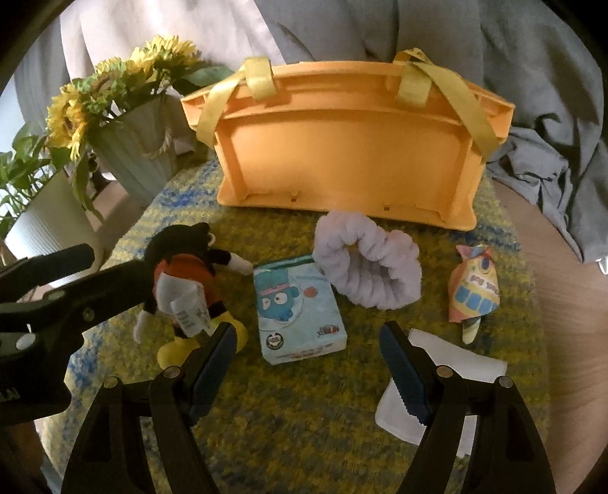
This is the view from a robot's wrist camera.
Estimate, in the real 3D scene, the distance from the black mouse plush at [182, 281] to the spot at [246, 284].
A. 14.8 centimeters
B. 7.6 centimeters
B

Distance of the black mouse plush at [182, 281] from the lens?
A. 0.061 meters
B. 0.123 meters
B

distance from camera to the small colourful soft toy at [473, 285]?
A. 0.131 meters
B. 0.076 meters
A

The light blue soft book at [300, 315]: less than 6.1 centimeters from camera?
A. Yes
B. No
B

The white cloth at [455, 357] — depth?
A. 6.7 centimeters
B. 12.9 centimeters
B

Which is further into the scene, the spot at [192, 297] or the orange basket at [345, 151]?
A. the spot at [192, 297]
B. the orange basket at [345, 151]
B

